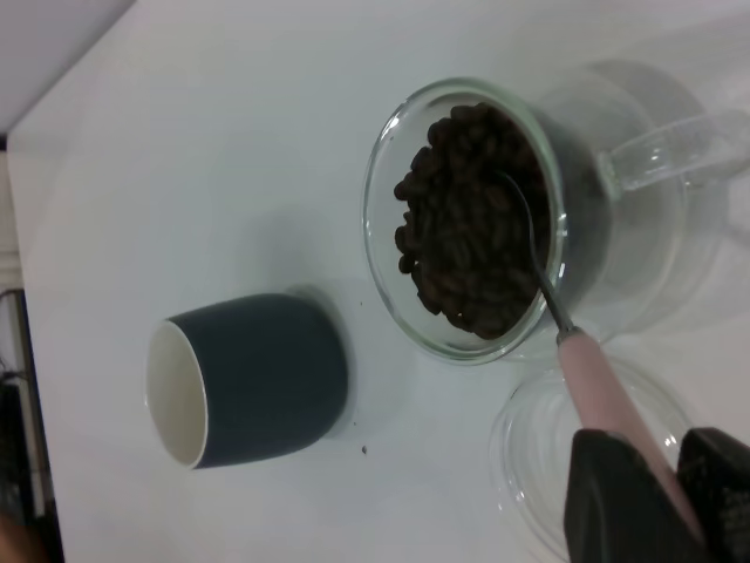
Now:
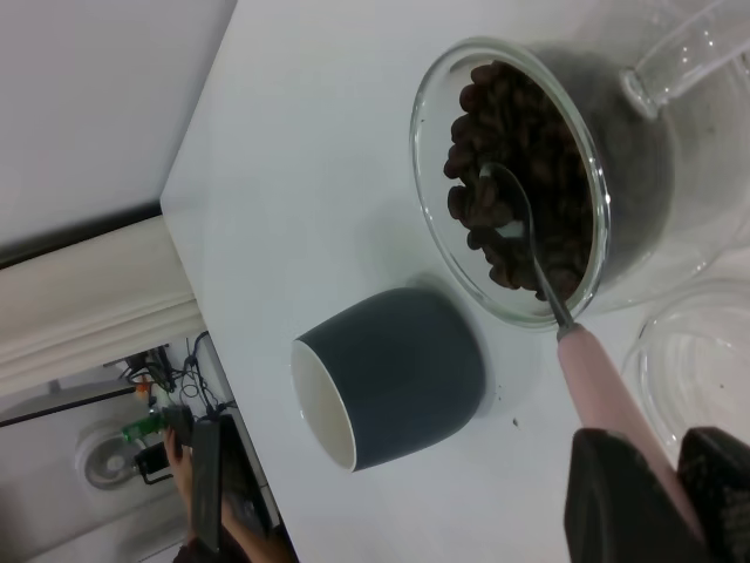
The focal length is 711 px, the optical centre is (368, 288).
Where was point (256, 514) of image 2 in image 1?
[19, 499]
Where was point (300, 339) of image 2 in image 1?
[171, 320]
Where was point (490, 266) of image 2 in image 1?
[416, 291]
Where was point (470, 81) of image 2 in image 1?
[448, 117]
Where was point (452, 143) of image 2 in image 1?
[410, 170]
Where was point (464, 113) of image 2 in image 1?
[429, 145]
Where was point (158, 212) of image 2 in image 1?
[3, 148]
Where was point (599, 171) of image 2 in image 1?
[564, 232]
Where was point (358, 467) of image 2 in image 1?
[200, 464]
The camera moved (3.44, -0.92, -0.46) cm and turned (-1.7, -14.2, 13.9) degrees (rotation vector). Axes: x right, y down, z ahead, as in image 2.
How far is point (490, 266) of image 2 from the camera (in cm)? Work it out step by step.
In image 1: (416, 291)
Lens distortion: small
Without the rotation = (416, 291) rotated by (1.7, 14.2, -13.9) degrees = (595, 235)
Parallax in x = 595 - 490 = 105 px
Pixels from centre = 595 - 368 = 227 px
Depth = (focal length × move right - pixels from centre × move ahead) / parallax = (711 × 3.44 - 227 × (-0.46)) / 105 = (2445.84 - (-104.42)) / 105 = 2550.26 / 105 = 24.3 cm
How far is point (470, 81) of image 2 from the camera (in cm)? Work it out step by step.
In image 1: (448, 117)
Lens distortion: small
Without the rotation = (448, 117) rotated by (1.7, 14.2, -13.9) degrees = (585, 47)
Parallax in x = 585 - 470 = 115 px
Pixels from centre = 585 - 368 = 217 px
Depth = (focal length × move right - pixels from centre × move ahead) / parallax = (711 × 3.44 - 217 × (-0.46)) / 115 = (2445.84 - (-99.82)) / 115 = 2545.66 / 115 = 22.1 cm
